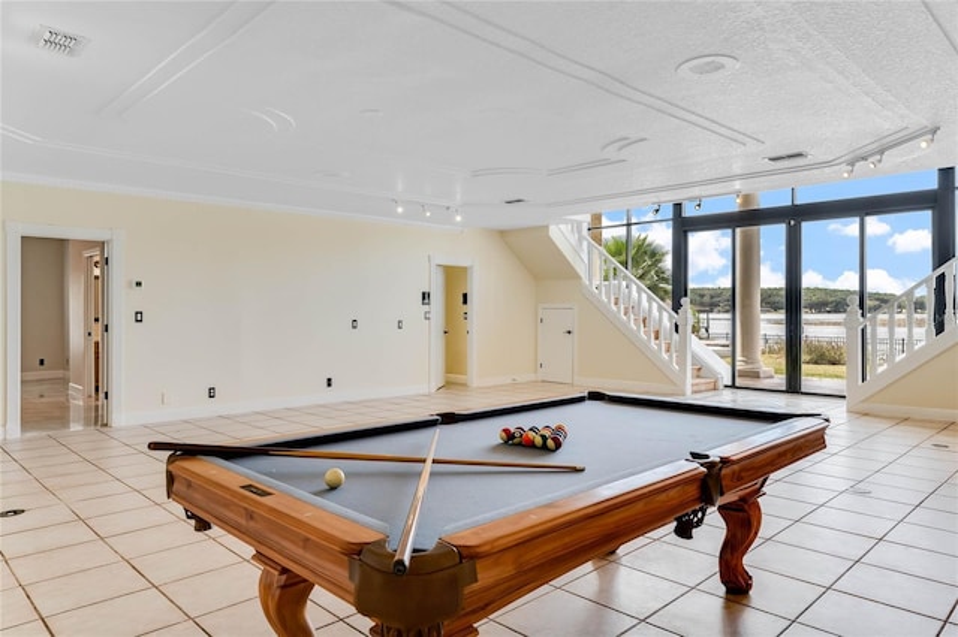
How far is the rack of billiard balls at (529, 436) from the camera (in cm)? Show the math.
Endpoints: (499, 440), (567, 436)
Actual size ≈ 29.0 cm
Size in the image = √((567 - 499)² + (440 - 436)²) = 68 px
Focal length ≈ 600 px
Depth = focal length × actual size / size in the image = 600 × 29.0 / 68 = 255.9 cm
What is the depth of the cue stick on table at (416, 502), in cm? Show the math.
Endpoints: (437, 429), (398, 574)
Actual size ≈ 31.5 cm
Size in the image = √((437 - 398)² + (574 - 429)²) = 150 px
Depth = focal length × actual size / size in the image = 600 × 31.5 / 150 = 126.0 cm
